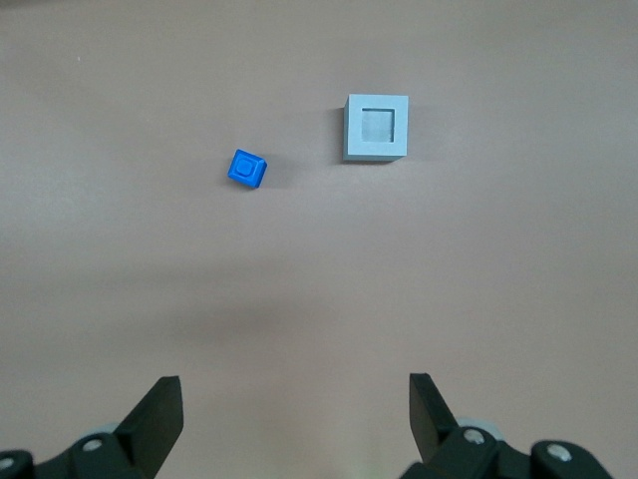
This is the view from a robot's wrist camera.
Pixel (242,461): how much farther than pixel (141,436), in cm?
58.6
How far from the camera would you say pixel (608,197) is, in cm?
69.4
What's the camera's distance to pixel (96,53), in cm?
63.1
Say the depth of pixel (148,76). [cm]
63.8
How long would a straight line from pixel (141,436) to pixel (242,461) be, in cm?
68.8
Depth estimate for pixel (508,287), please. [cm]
69.7
